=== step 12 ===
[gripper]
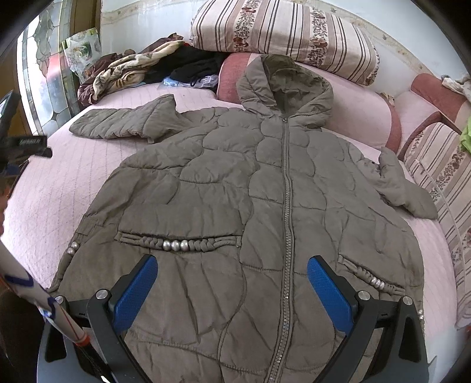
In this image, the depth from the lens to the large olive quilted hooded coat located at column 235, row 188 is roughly 242 mm.
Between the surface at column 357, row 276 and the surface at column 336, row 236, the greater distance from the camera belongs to the surface at column 336, row 236.
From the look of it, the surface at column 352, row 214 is 230 mm from the camera.
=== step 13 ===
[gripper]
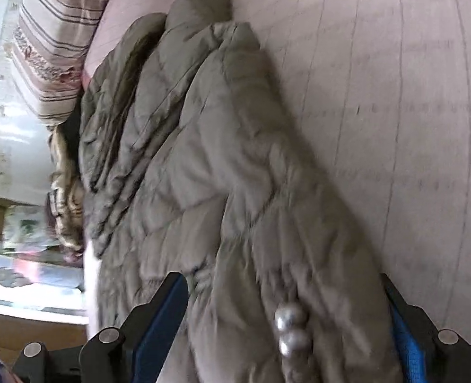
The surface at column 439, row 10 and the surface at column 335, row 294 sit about 171 mm from each other.
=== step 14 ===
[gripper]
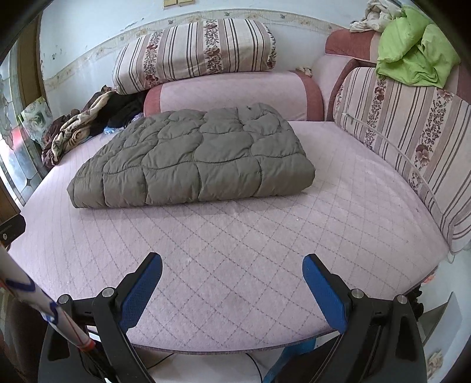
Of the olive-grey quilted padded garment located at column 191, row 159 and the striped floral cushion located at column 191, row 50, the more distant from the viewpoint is the striped floral cushion.
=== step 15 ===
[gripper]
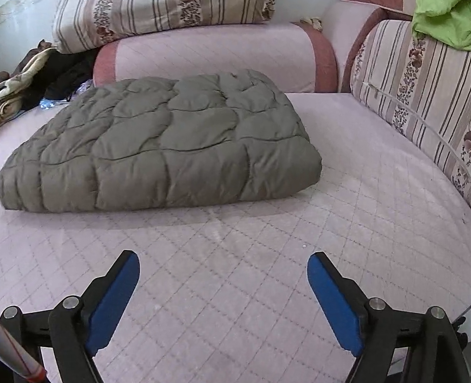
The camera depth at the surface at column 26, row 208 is 280 mm.
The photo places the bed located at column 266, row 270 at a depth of 266 mm.
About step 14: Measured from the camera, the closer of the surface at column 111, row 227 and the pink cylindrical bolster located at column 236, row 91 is the surface at column 111, row 227.
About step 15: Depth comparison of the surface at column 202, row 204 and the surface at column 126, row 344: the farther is the surface at column 202, row 204.
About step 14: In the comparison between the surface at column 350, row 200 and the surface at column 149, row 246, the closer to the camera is the surface at column 149, row 246.
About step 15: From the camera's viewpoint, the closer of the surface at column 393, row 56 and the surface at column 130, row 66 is the surface at column 393, row 56.
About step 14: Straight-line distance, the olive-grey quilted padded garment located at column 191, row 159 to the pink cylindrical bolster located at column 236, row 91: 524 mm.
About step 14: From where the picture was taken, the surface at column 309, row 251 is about 251 mm away.
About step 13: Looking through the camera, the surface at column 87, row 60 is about 692 mm away.
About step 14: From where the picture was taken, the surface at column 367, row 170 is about 409 mm away.
